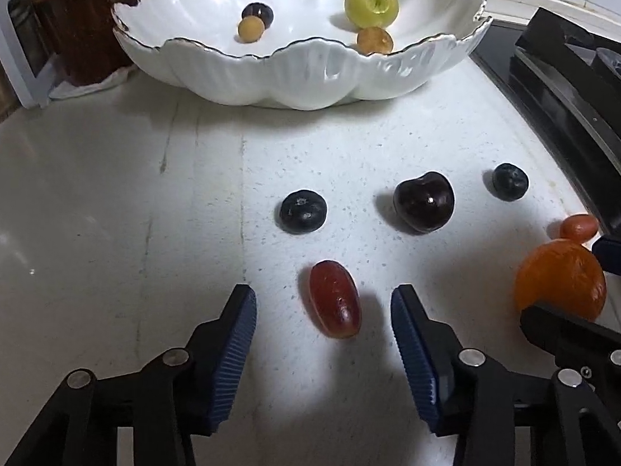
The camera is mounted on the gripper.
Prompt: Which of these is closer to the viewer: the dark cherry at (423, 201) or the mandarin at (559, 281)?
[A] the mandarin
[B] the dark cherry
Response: [A] the mandarin

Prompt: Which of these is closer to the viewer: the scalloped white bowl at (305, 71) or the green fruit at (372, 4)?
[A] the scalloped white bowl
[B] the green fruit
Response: [A] the scalloped white bowl

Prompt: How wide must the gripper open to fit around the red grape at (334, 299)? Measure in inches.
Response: 0.8 in

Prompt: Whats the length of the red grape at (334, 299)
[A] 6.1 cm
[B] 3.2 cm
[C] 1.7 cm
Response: [B] 3.2 cm

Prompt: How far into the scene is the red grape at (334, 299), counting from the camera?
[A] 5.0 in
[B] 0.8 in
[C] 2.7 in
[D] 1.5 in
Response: [A] 5.0 in

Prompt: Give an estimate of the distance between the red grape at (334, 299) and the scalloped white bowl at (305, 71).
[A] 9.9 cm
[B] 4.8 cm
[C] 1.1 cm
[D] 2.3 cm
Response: [A] 9.9 cm

